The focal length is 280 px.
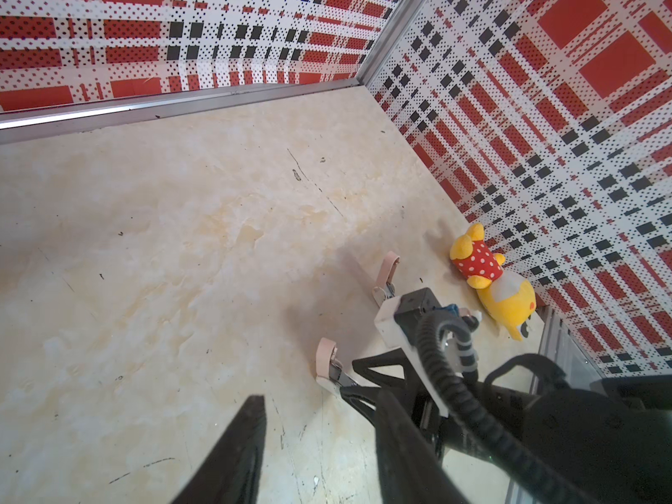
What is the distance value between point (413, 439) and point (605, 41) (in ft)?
2.421

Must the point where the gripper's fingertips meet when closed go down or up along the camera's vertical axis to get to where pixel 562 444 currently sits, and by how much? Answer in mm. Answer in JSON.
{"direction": "down", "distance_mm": 47}

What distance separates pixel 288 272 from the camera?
0.391 m

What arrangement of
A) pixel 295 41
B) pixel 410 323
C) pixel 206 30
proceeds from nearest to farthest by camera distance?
pixel 410 323 < pixel 206 30 < pixel 295 41

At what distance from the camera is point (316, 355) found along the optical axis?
0.364 m

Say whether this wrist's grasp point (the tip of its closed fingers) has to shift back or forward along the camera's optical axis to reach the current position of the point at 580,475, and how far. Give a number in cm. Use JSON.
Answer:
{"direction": "forward", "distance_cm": 5.8}

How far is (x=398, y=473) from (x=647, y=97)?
2.449ft

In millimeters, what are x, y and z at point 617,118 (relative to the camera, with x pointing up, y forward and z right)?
(230, 548, 514)

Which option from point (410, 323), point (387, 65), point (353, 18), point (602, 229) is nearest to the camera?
point (410, 323)

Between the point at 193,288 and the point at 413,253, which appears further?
the point at 413,253

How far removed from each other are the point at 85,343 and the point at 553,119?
0.826m

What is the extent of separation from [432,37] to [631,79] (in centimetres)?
36.9

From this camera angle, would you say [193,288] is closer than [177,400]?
No

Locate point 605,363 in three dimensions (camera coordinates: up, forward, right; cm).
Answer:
(-25.8, 74.4, 66.2)

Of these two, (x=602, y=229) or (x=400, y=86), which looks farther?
(x=400, y=86)

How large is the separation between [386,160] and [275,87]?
273 millimetres

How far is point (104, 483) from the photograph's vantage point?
22.2 centimetres

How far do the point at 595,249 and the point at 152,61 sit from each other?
2.960 feet

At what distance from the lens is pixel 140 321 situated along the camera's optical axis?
0.911ft

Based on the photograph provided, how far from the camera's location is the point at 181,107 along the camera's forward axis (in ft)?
1.367

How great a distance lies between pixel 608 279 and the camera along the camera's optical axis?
66.3 cm

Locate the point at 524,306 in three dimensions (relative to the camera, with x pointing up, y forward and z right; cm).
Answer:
(-9.2, 54.0, 34.2)

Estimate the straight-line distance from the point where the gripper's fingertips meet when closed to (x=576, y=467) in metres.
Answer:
0.152

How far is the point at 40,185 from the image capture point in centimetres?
27.7

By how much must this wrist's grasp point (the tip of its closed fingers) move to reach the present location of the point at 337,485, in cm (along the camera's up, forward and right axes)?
(-19.0, 22.2, 0.6)

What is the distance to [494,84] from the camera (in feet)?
2.069

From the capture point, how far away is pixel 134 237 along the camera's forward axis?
0.304 metres
